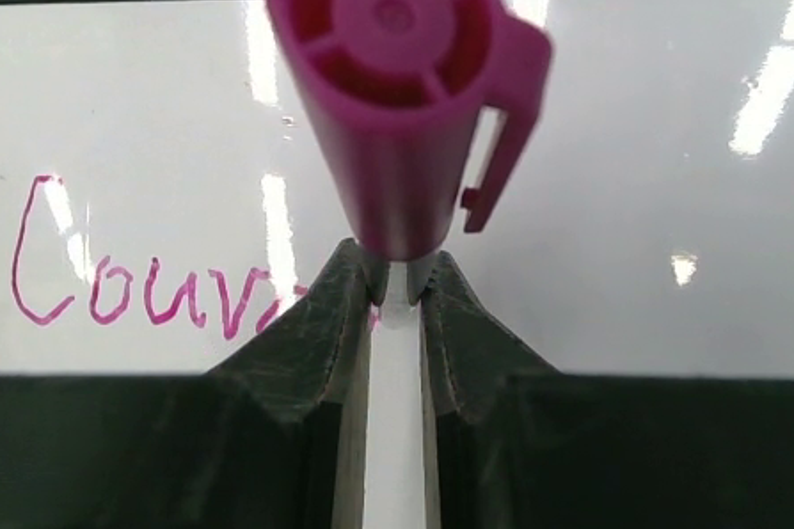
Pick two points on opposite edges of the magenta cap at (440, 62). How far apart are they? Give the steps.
Actual size ≈ 2.2 cm
Edge pixels: (307, 115), (532, 26)
Size in the image = √((532 - 307)² + (115 - 26)²) = 242 px
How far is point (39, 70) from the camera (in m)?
0.22
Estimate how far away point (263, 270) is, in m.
0.20
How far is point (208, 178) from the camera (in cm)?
20.6
